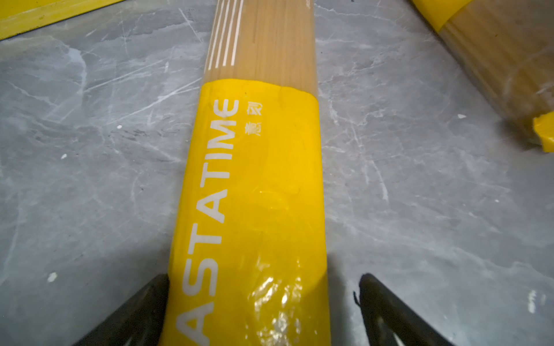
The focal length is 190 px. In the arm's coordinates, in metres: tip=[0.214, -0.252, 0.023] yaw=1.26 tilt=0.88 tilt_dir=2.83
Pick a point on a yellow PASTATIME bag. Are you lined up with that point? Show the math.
Yellow PASTATIME bag: at (249, 260)
Going straight down, the gripper lands at: (264, 287)
Error right in the image ≈ -0.008 m
Error up in the image ≈ 0.011 m
Image right, in the arm's axes = (cos(yaw), sin(yaw)) = (cos(1.26), sin(1.26)) = (0.306, 0.952)
Image up, in the arm's axes = (-sin(yaw), cos(yaw)) = (-0.952, 0.306)
Move = error right × image right + error up × image up = -0.008 × (0.306, 0.952) + 0.011 × (-0.952, 0.306) = (-0.013, -0.004) m
New position = tip + move = (0.214, -0.252) + (-0.013, -0.004) = (0.201, -0.256) m
Distance to move = √((-0.013)² + (-0.004)²) = 0.014 m
Lined up (within 0.02 m)? 0.014 < 0.02, so yes
